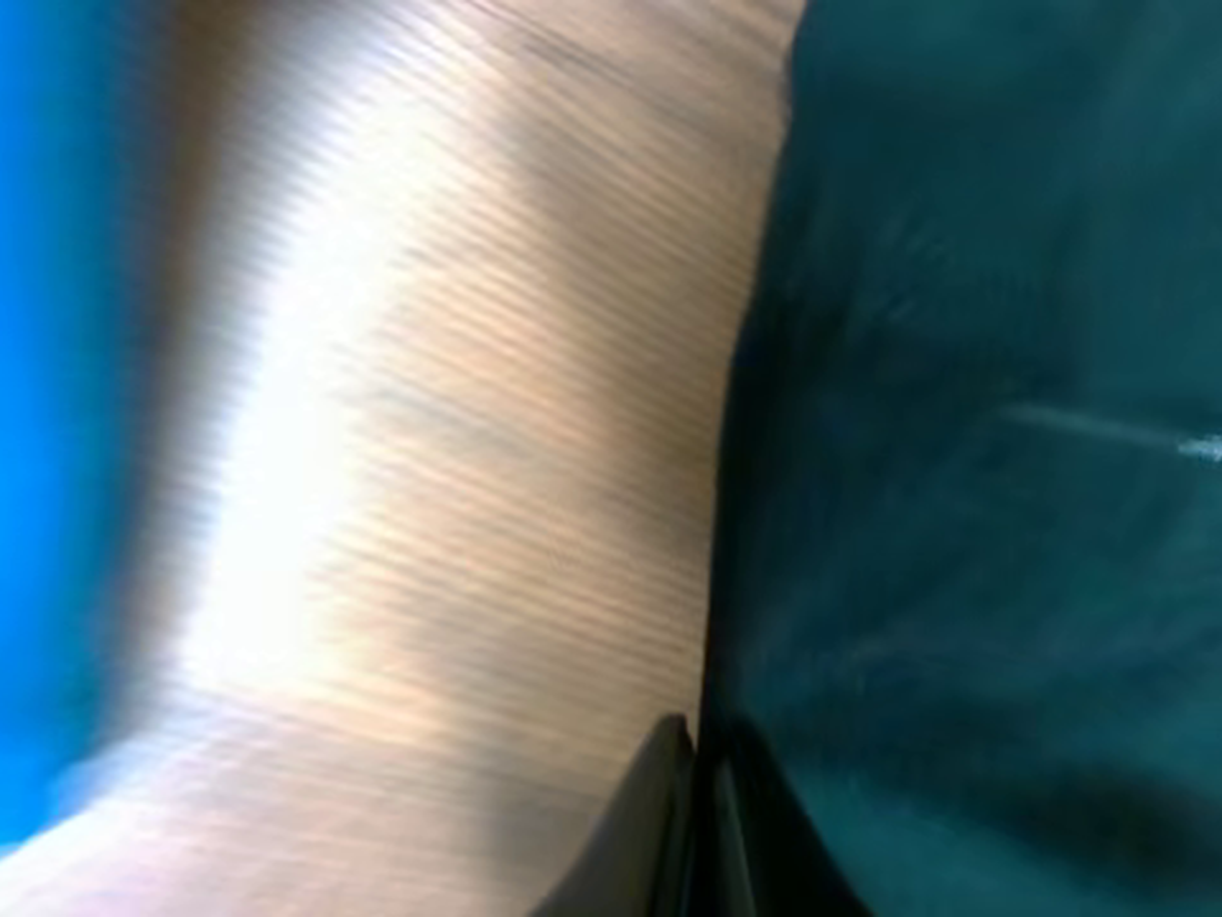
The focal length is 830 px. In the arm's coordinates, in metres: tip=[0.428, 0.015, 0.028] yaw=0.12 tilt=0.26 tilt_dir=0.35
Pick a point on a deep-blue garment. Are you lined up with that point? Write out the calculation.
Deep-blue garment: pixel (6, 80)
Spot straight below the gripper: (642, 575)
Error right in the picture ≈ -0.057 m
Error up in the picture ≈ 0.071 m
Picture right, in the arm's axes = (cos(yaw), sin(yaw)) = (cos(0.12), sin(0.12)) = (0.993, 0.120)
Picture up, in the arm's axes = (-sin(yaw), cos(yaw)) = (-0.120, 0.993)
Move = error right × picture right + error up × picture up = -0.057 × (0.993, 0.120) + 0.071 × (-0.120, 0.993) = (-0.065, 0.064) m
New position = tip + move = (0.428, 0.015) + (-0.065, 0.064) = (0.363, 0.079) m
Distance to move = √((-0.065)² + 0.064²) = 0.091 m
Lined up (within 0.02 m)? 0.091 ≥ 0.02, so no
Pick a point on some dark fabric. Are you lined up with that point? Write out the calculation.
Dark fabric: pixel (1121, 599)
Spot straight below the gripper: (642, 575)
Error right in the picture ≈ 0.085 m
Error up in the picture ≈ -0.011 m
Picture right, in the arm's axes = (cos(yaw), sin(yaw)) = (cos(0.12), sin(0.12)) = (0.993, 0.120)
Picture up, in the arm's axes = (-sin(yaw), cos(yaw)) = (-0.120, 0.993)
Move = error right × picture right + error up × picture up = 0.085 × (0.993, 0.120) + (-0.011) × (-0.120, 0.993) = (0.086, -0.001) m
New position = tip + move = (0.428, 0.015) + (0.086, -0.001) = (0.514, 0.014) m
Distance to move = √(0.086² + (-0.001)²) = 0.086 m
Lined up (within 0.02 m)? 0.086 ≥ 0.02, so no
